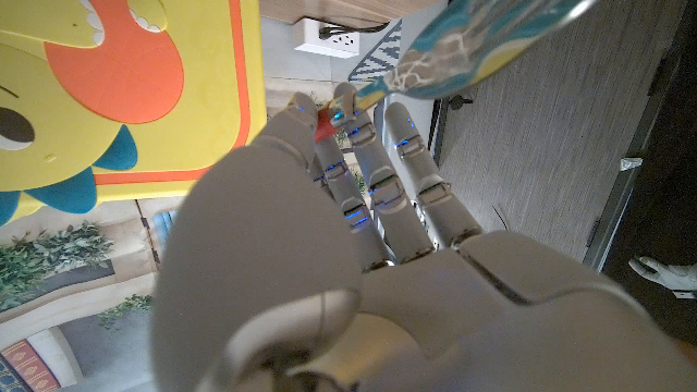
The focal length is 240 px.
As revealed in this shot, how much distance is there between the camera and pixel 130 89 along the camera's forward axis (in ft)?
0.94

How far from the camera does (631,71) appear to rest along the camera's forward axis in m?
1.05

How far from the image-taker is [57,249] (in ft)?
1.54

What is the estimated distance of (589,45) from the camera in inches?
44.81

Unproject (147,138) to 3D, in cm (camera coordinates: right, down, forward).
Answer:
(-25.3, -7.7, 30.8)

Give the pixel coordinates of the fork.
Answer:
[326, 122]

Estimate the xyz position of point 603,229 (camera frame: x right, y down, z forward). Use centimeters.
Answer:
(131.0, 11.6, 122.8)

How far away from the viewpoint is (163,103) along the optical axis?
304 millimetres

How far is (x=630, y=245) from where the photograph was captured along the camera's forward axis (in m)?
1.24

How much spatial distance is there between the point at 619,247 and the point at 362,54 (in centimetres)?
156.2

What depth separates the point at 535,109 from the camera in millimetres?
1372

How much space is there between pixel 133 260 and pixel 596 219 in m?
1.91

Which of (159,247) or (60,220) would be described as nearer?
(60,220)

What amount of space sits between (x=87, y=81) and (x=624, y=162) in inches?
69.01

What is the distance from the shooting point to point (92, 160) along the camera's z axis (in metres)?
0.29

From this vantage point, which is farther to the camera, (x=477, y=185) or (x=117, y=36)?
(x=477, y=185)

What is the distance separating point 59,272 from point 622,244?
2.11m

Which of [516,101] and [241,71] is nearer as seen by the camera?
[241,71]
